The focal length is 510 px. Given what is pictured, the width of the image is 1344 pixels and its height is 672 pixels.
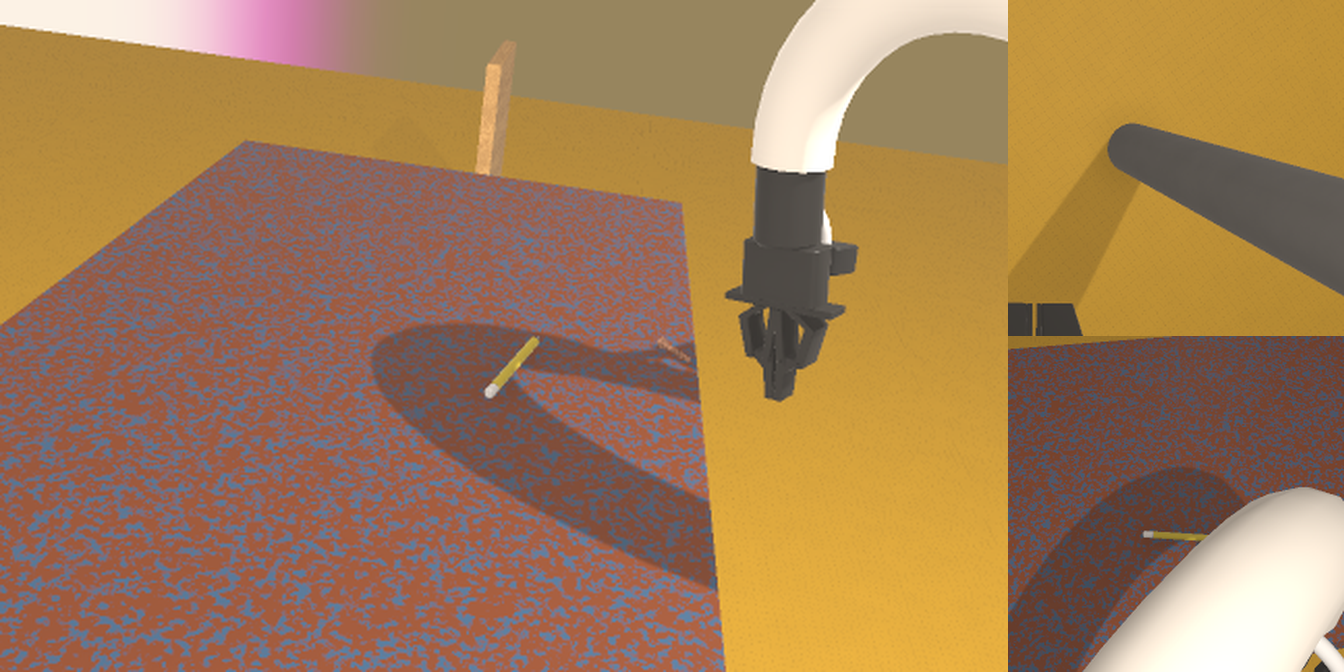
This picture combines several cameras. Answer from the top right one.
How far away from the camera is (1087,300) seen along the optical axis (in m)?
0.954

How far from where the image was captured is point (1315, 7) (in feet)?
3.414

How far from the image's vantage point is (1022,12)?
2.666 ft

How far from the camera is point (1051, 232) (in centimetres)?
90.2

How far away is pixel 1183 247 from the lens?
1016mm

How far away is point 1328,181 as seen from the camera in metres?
0.481

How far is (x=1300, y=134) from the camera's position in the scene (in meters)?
1.077

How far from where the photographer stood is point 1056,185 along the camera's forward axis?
890mm
